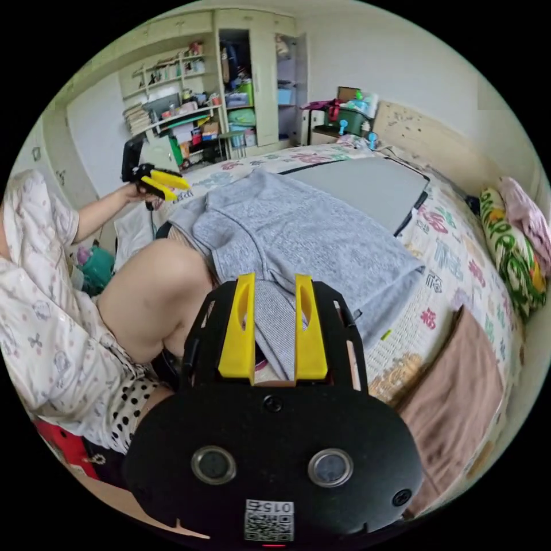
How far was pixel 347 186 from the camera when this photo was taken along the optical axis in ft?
2.829

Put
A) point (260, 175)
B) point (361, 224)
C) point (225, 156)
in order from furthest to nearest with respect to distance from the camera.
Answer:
point (225, 156), point (260, 175), point (361, 224)

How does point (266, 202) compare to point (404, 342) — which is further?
point (266, 202)

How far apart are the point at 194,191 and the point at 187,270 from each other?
88.7 centimetres

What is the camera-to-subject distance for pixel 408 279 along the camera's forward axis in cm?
48.0

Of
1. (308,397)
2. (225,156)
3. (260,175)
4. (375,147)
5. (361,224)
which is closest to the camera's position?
(308,397)

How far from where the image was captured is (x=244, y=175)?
1015 millimetres

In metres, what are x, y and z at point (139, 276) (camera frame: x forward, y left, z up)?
(0.331, 0.347, 0.007)

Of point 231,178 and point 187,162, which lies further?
point 187,162

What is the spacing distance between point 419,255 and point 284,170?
40.24 inches

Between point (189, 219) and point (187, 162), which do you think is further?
point (187, 162)

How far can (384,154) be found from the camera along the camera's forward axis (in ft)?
5.471

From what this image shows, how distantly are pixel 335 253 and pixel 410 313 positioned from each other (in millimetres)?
340

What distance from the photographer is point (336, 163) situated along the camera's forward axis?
3.795 ft

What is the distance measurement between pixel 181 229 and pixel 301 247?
1.633ft

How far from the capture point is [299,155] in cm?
130.8

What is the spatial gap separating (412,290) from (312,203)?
1.733 feet

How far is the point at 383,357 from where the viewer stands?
37.4cm

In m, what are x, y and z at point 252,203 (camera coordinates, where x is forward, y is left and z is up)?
(0.630, 0.092, 0.315)

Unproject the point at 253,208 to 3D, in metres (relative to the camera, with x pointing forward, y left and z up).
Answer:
(0.613, 0.087, 0.286)

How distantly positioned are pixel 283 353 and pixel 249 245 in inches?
12.48

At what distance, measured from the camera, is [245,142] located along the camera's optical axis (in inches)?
122.72

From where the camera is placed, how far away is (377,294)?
45.2cm
